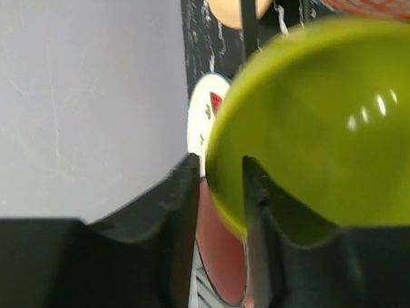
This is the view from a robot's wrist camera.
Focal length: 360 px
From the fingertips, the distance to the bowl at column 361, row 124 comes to 6.2 cm.
